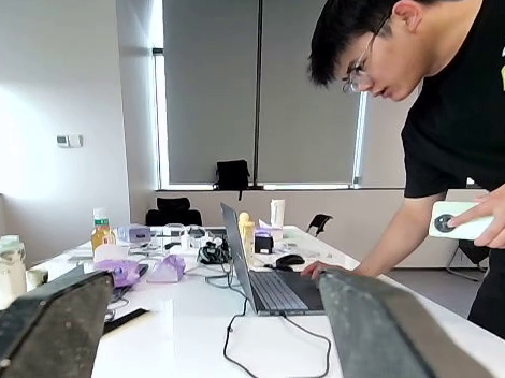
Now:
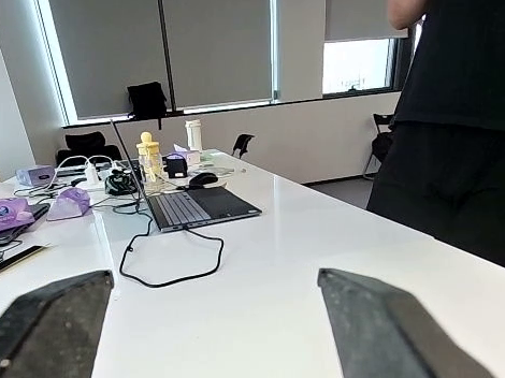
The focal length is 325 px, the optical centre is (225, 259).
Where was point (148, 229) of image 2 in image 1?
[244, 309]
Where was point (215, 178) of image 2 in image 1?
[302, 261]
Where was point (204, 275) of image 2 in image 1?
out of view
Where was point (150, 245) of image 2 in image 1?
[249, 328]
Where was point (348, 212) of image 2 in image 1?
[459, 325]
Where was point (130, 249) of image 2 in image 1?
[230, 330]
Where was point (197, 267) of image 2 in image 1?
[304, 367]
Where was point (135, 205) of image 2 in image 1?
[226, 279]
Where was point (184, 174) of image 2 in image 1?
[269, 251]
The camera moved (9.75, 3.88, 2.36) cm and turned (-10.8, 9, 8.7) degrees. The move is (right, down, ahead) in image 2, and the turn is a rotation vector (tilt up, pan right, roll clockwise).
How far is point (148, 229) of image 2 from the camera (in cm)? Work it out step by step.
In image 1: (244, 309)
Lens distortion: small
Without the rotation = (244, 309) rotated by (10.8, -9, -8.7) degrees = (196, 248)
Parallax in x = 196 - 148 = 48 px
Pixels from centre = 196 - 225 = -29 px
Depth = (focal length × move right - pixels from centre × move ahead) / parallax = (325 × 9.75 - (-29) × 2.36) / 48 = (3168.75 - (-68.44)) / 48 = 3237.19 / 48 = 67.4 cm
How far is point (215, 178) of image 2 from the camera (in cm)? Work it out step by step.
In image 1: (302, 261)
Lens distortion: small
Without the rotation = (302, 261) rotated by (10.8, -9, -8.7) degrees = (245, 192)
Parallax in x = 245 - 215 = 30 px
Pixels from centre = 245 - 225 = 20 px
Depth = (focal length × move right - pixels from centre × move ahead) / parallax = (325 × 9.75 - 20 × 2.36) / 30 = (3168.75 - 47.2) / 30 = 3121.55 / 30 = 104.1 cm
